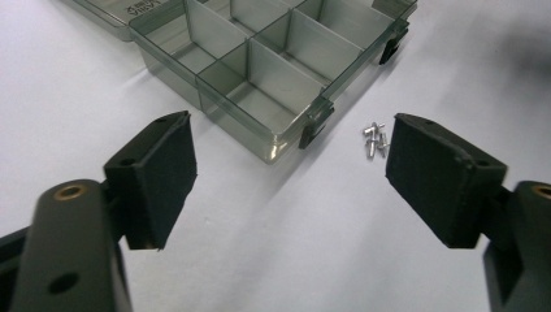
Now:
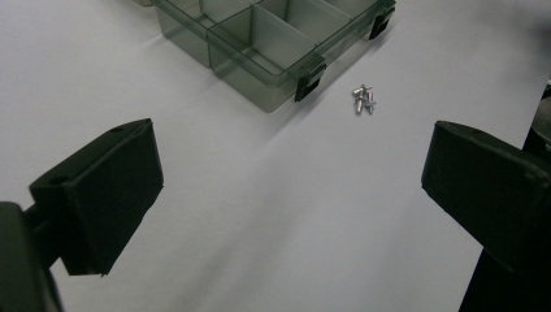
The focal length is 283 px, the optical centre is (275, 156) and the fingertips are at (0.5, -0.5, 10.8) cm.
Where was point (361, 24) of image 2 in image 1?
[372, 53]
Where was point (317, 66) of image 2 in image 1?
[324, 111]
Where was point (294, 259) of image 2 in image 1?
out of view
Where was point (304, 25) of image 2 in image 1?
[306, 52]
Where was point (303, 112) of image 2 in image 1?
[308, 160]
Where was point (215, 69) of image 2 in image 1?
[207, 112]
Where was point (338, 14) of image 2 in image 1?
[346, 45]
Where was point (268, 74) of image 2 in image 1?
[268, 132]
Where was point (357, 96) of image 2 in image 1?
[368, 137]
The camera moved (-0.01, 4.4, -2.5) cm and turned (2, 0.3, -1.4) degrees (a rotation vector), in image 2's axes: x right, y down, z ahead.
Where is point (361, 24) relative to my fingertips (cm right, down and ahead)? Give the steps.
Match in image 1: (372, 53)
Lens distortion: small
Corrected for the turn = (372, 53) rotated by (-2, -0.3, 1.4) degrees = (372, 67)
Shift in y = 67 - 24 = 43 px
Pixels from centre = 67 - 156 = -89 px
Depth = (focal length * move down - pixels from centre * move ahead) / shift = (283 * 4.4 - (-89) * (-2.5)) / 43 = (1245.2 - 222.5) / 43 = 1022.7 / 43 = 23.8 cm
Right of the camera = (x - centre x) * depth / focal length = (361 - 275) * 23.8 / 283 = 7.2 cm
Down from the camera = (y - centre y) * depth / focal length = (24 - 156) * 23.8 / 283 = -11.1 cm
Offset = (right, down, depth) - fingertips = (7.2, -11.1, 23.8) - (0.5, -0.5, 10.8) = (6.7, -10.6, 13.0) cm
Would the fingertips close on that exact spot? no
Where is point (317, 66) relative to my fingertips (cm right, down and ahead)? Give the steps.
Match in image 1: (324, 111)
Lens distortion: small
Corrected for the turn = (324, 111) rotated by (-2, -0.3, 1.4) degrees = (323, 122)
Shift in y = 122 - 66 = 56 px
Pixels from centre = 122 - 156 = -34 px
Depth = (focal length * move down - pixels from centre * move ahead) / shift = (283 * 4.4 - (-34) * (-2.5)) / 56 = (1245.2 - 85) / 56 = 1160.2 / 56 = 20.7 cm
Right of the camera = (x - centre x) * depth / focal length = (317 - 275) * 20.7 / 283 = 3.1 cm
Down from the camera = (y - centre y) * depth / focal length = (66 - 156) * 20.7 / 283 = -6.6 cm
Offset = (right, down, depth) - fingertips = (3.1, -6.6, 20.7) - (0.5, -0.5, 10.8) = (2.6, -6.1, 9.9) cm
Would the fingertips close on that exact spot? no
